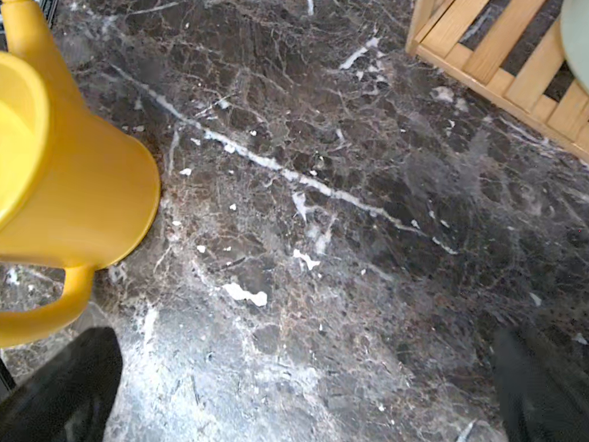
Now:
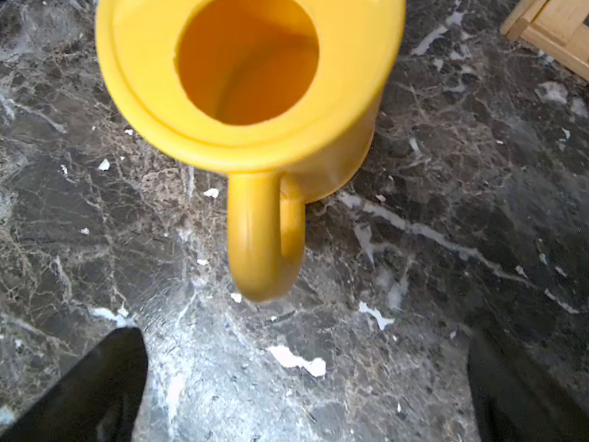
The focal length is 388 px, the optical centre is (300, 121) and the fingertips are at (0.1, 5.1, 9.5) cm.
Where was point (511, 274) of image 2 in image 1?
[408, 226]
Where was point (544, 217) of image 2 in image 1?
[434, 184]
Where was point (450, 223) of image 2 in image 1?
[364, 190]
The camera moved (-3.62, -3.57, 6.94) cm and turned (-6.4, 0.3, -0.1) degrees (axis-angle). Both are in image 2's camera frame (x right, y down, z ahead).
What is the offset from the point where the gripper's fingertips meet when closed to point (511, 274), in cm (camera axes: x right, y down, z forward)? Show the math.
Same point in image 1: (408, 226)
Lens distortion: small
Corrected for the turn = (408, 226) rotated by (6.4, -0.3, 0.1) degrees = (403, 181)
Disparity in x = 403 − 511 = -108 px
Pixels from centre = 403 − 300 = 103 px
Depth = (focal length × move right − pixels from centre × move ahead) ÷ disparity = (388 × (-3.62) − 103 × 6.94) ÷ (-108) = (-1404.56 − 714.82) ÷ (-108) = -2119.38 ÷ (-108) = 19.6 cm
Right of the camera ≈ 10.7 cm
Down from the camera ≈ 7.2 cm
Offset = (right, down, depth) − fingertips = (10.7, 7.2, 19.6) − (0.1, 5.1, 9.5) = (10.6, 2.1, 10.1) cm
Between the fingers? no
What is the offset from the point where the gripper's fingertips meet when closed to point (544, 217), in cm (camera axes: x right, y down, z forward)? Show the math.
Same point in image 1: (434, 184)
Lens distortion: small
Corrected for the turn = (434, 184) rotated by (6.4, -0.3, 0.1) degrees = (430, 140)
Disparity in x = 430 − 544 = -114 px
Pixels from centre = 430 − 300 = 130 px
Depth = (focal length × move right − pixels from centre × move ahead) ÷ disparity = (388 × (-3.62) − 130 × 6.94) ÷ (-114) = (-1404.56 − 902.2) ÷ (-114) = -2306.76 ÷ (-114) = 20.2 cm
Right of the camera ≈ 12.8 cm
Down from the camera ≈ 4.7 cm
Offset = (right, down, depth) − fingertips = (12.8, 4.7, 20.2) − (0.1, 5.1, 9.5) = (12.7, -0.4, 10.7) cm
Between the fingers? no
